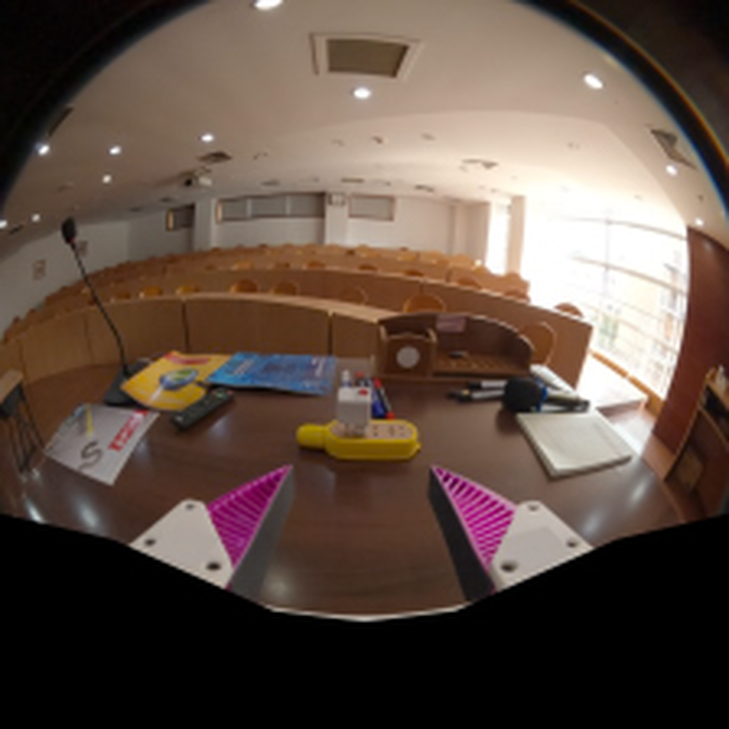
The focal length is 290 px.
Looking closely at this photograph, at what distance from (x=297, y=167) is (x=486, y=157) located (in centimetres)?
288.0

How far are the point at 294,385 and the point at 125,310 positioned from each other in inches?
123.14

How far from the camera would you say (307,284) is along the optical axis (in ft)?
11.122

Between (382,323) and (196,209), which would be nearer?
(382,323)

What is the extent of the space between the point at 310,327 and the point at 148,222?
7.797 m

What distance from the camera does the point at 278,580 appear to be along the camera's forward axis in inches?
8.36

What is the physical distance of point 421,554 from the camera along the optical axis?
0.840 ft

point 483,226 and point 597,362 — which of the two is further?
point 483,226

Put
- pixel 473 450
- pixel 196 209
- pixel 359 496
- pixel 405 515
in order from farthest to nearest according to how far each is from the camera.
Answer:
pixel 196 209, pixel 473 450, pixel 359 496, pixel 405 515

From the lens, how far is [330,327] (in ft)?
6.597

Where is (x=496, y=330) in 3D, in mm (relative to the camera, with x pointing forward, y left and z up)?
(721, -360, 91)

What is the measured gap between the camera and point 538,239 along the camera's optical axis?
4671mm

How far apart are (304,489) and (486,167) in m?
4.290

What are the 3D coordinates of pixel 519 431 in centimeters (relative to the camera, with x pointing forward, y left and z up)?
(47.8, -29.5, -13.0)

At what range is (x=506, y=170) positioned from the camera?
2878 millimetres

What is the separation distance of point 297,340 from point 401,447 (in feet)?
6.271

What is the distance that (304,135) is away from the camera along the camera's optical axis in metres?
2.232

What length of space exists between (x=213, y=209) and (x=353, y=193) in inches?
148.31

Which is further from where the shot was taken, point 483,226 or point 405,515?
point 483,226

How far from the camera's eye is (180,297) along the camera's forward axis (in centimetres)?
243.9

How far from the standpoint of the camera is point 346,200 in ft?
20.957

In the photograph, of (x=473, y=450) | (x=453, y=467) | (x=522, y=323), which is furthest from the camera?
(x=522, y=323)

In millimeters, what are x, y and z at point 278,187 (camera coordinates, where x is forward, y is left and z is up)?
(5223, 1924, 3910)
